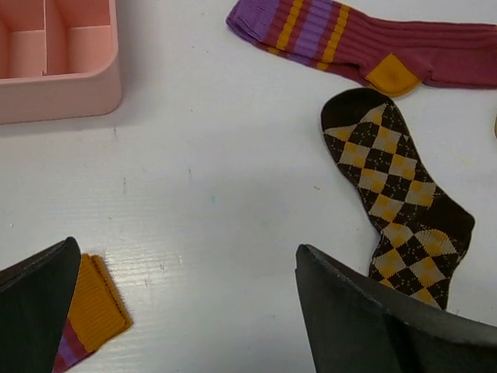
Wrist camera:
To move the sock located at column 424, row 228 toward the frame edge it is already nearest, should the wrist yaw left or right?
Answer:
left
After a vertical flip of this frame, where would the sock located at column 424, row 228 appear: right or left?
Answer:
right
